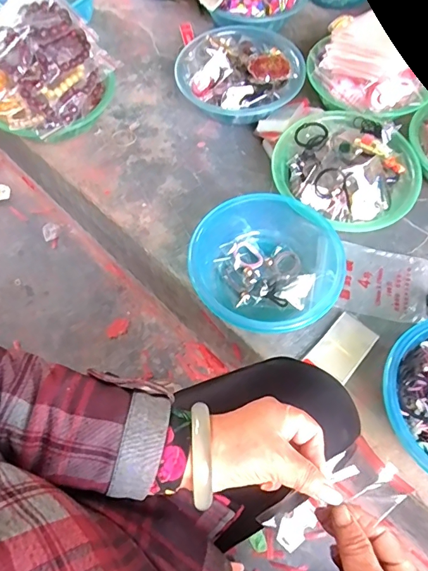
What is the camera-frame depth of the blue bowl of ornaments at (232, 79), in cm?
84.6
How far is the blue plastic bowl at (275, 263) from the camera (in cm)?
66.8
